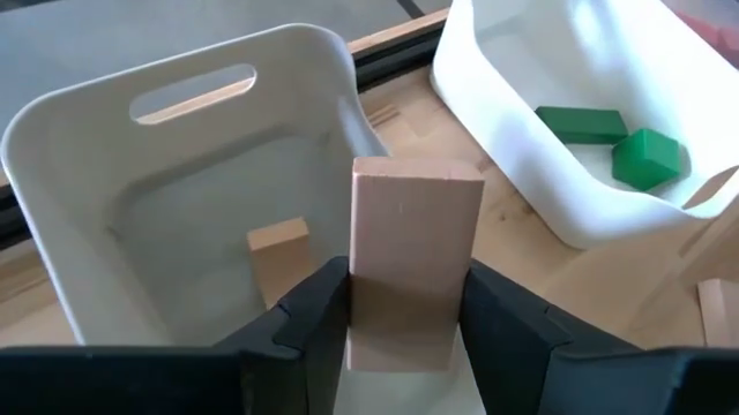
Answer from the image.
Operator: Say whether the tan plank at (411,259) is located less than 0.05 m from the camera that shot this.
Options: Yes | No
Robot: No
Operator: Work out how far the spot at pixel (152,20) is from the camera's viewpoint.
Options: 0.228 m | 0.733 m | 1.312 m | 0.409 m
Robot: 1.312 m
Operator: am i right that the spot at pixel (360,214) is further from camera than the spot at pixel (89,123)
Options: No | Yes
Robot: No
Operator: Let me check the distance from the spot at pixel (618,261) to the tan plank at (411,259).
Options: 0.118 m | 0.234 m | 0.030 m | 0.059 m
Robot: 0.234 m
Operator: What is the Euclidean distance between the spot at pixel (152,20) and the spot at pixel (360,214)?
Options: 2.364 m | 1.601 m
Robot: 1.601 m
Operator: Using depth, how far is the spot at pixel (575,66) from the spot at pixel (499,238)?
Options: 0.177 m | 0.094 m | 0.050 m | 0.333 m
Robot: 0.177 m
Operator: What distance separates the spot at pixel (618,261) from the camera?
Options: 0.131 m | 0.259 m | 0.066 m | 0.513 m
Robot: 0.259 m
Operator: Give the 3D distance separating the spot at pixel (663,135) and the spot at pixel (89,123).
Options: 0.202 m | 0.113 m | 0.362 m
Robot: 0.362 m
